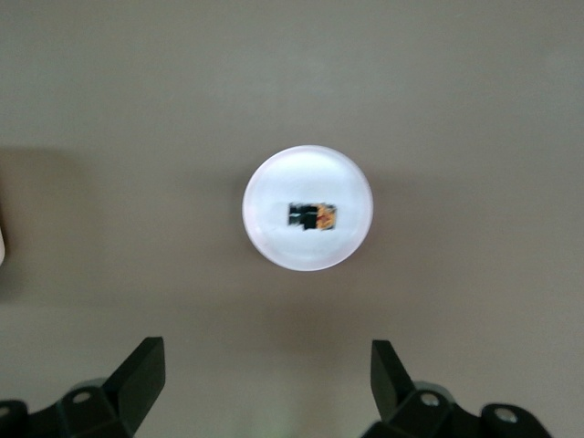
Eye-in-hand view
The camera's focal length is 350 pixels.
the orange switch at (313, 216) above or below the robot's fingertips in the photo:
Above
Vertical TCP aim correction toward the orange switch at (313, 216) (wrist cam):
Up
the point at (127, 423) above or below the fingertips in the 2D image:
Below
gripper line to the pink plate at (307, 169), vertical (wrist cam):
Up by 9.3 centimeters
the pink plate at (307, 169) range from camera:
50.2 centimeters
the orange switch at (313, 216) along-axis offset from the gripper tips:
35.8 centimeters
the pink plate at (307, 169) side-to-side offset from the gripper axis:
Right by 3.3 centimeters
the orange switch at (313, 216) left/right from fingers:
Right by 4.2 centimeters
